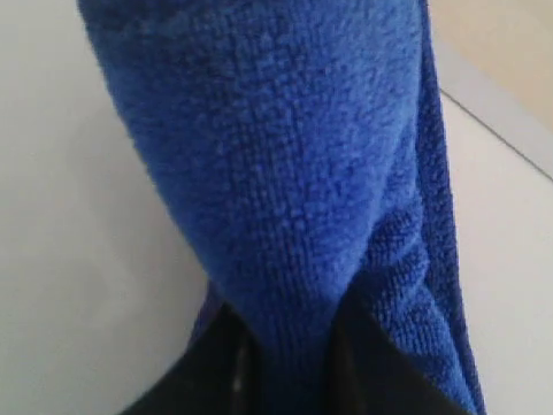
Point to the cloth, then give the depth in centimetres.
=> (x=294, y=144), 8 cm
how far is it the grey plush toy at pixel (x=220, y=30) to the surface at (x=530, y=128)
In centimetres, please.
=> I can't see the grey plush toy here.
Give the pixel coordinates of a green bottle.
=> This image doesn't seem to have a green bottle in it.
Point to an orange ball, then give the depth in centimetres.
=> I don't see an orange ball.
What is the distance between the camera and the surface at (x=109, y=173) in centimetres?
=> Roughly 14 cm
